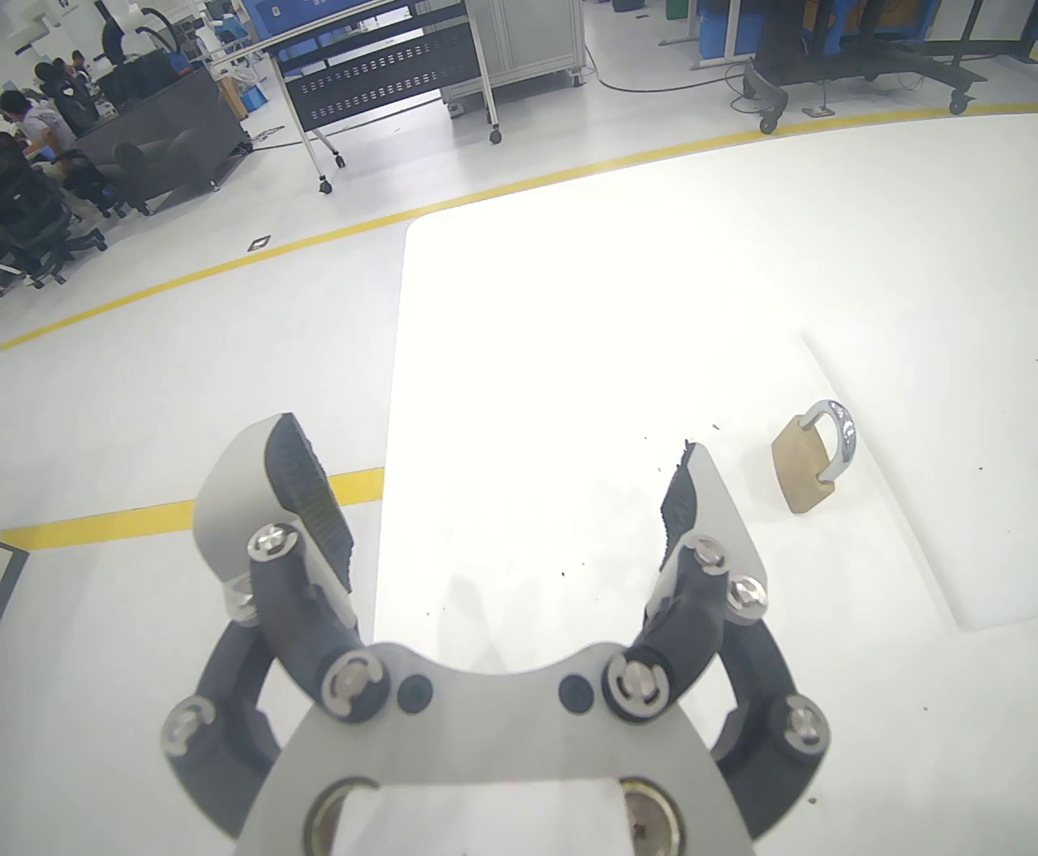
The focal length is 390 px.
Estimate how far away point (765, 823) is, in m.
0.05
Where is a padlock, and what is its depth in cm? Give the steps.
Pixel: (804, 472)
Endpoints: (778, 479), (854, 428)
Size in the image = √((854 − 778)² + (479 − 428)²) = 92 px
Physical size ≈ 4.9 cm
Depth = focal length × physical size ÷ size in the image = 390 × 4.9 ÷ 92 = 20.8 cm
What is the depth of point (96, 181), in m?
2.74
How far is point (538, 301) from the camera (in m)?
0.35
